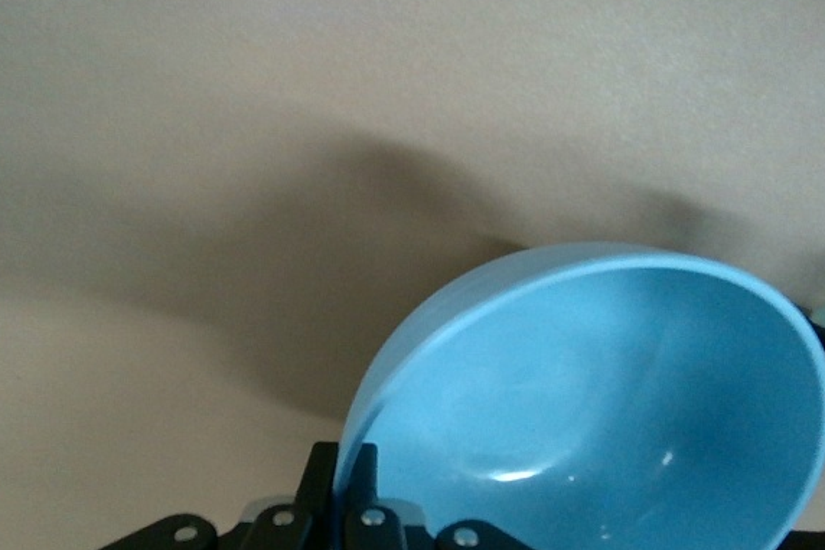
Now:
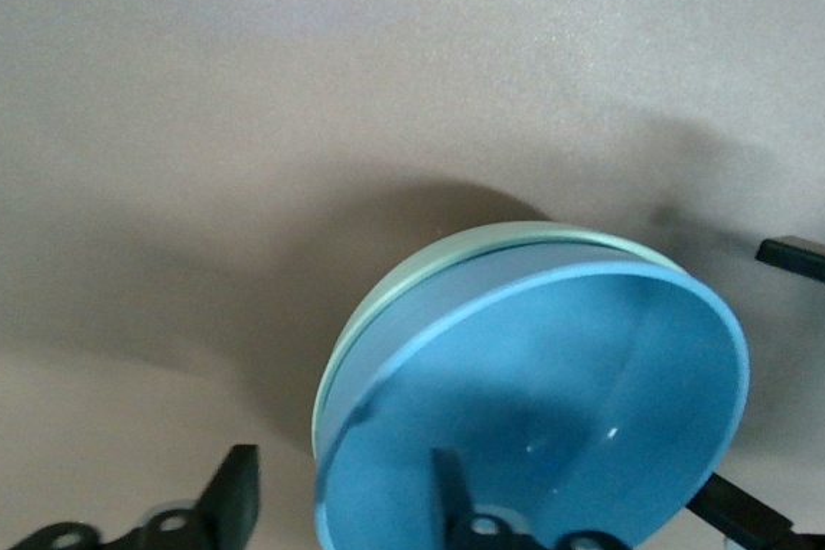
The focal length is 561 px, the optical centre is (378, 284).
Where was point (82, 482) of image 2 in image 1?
[185, 483]
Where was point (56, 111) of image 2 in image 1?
[185, 196]
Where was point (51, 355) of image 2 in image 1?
[167, 382]
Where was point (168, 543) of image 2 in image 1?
on the gripper
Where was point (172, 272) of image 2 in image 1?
[267, 316]
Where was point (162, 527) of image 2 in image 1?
on the gripper
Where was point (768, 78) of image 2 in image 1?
[747, 160]
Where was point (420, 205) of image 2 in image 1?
[467, 262]
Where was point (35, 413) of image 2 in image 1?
[151, 427]
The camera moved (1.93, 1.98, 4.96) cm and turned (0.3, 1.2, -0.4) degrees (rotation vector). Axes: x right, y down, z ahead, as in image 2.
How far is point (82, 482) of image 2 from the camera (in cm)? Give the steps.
Match in image 1: (185, 483)
Lens distortion: small
Corrected for the turn = (185, 483) rotated by (-0.3, -1.2, 0.4) degrees = (170, 486)
Parallax in x = 170 - 82 = 88 px
Pixels from centre = 170 - 378 = -208 px
Depth = (focal length * move right - pixels from centre * move ahead) / parallax = (561 * 1.93 - (-208) * 4.96) / 88 = (1082.73 - (-1031.68)) / 88 = 2114.41 / 88 = 24.0 cm
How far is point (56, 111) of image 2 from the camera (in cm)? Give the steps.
Match in image 1: (185, 196)
Lens distortion: small
Corrected for the turn = (185, 196) rotated by (-0.3, -1.2, 0.4) degrees = (173, 197)
Parallax in x = 173 - 56 = 117 px
Pixels from centre = 173 - 378 = -205 px
Depth = (focal length * move right - pixels from centre * move ahead) / parallax = (561 * 1.93 - (-205) * 4.96) / 117 = (1082.73 - (-1016.8)) / 117 = 2099.53 / 117 = 17.9 cm
